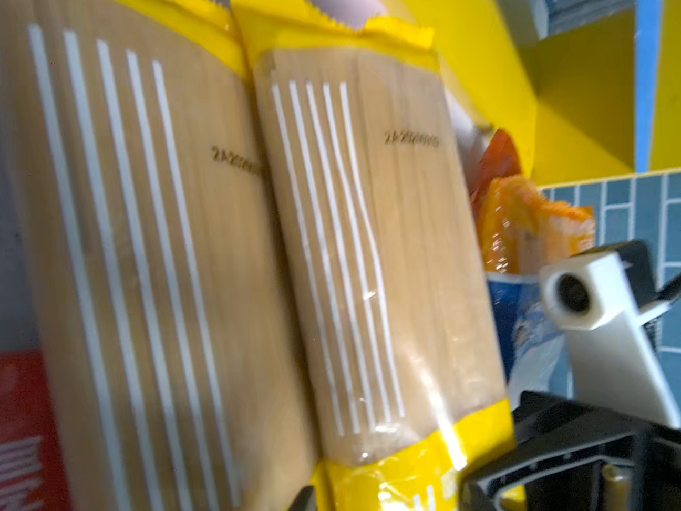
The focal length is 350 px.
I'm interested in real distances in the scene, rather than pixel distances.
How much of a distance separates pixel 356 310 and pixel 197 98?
0.241 feet

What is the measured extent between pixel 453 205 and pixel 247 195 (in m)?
0.08

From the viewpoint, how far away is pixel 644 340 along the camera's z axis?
129 mm

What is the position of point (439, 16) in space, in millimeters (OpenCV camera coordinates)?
(75, -162, 270)

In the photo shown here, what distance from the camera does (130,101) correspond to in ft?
0.32

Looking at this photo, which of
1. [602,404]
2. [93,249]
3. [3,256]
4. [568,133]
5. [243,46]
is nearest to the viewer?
[93,249]

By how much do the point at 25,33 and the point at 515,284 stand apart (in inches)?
8.62

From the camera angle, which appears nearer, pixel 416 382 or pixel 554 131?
pixel 416 382

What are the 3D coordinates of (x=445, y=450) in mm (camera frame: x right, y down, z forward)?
(38, 66, 118)

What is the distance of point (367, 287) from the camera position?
0.12m

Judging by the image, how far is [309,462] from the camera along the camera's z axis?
4.69 inches

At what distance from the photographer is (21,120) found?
3.40 inches

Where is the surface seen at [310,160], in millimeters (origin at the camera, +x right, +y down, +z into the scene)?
(-9, -28, 120)

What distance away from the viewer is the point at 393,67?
0.448 ft

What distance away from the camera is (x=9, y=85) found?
87 millimetres

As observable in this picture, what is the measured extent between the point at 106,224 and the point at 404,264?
0.274 ft

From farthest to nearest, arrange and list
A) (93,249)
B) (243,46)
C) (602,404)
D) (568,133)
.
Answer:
(568,133) → (602,404) → (243,46) → (93,249)

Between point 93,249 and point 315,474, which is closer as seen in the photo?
point 93,249

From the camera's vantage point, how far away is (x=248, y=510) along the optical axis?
9.8 cm

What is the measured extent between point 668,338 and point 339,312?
0.64 meters

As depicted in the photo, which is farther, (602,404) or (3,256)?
(602,404)

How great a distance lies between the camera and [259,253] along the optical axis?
120mm

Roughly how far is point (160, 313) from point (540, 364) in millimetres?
268
